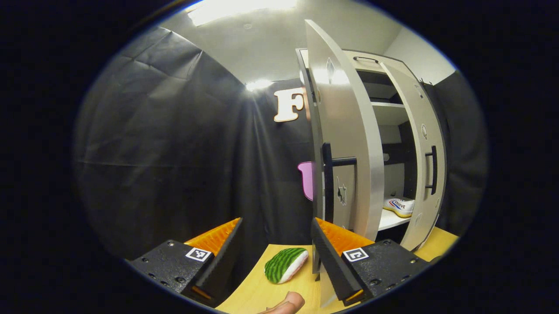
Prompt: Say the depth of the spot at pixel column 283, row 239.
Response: approx. 89.2 cm

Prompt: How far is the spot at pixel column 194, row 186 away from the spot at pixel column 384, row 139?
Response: approx. 83.8 cm

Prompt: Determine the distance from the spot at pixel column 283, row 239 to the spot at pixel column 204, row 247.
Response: approx. 103.7 cm

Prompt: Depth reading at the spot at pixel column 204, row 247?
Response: approx. 7.1 cm

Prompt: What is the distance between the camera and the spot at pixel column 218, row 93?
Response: approx. 60.0 cm

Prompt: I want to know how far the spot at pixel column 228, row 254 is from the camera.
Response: approx. 7.5 cm

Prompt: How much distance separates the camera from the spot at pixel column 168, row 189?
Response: approx. 31.8 cm

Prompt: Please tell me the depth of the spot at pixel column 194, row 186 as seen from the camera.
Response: approx. 43.5 cm

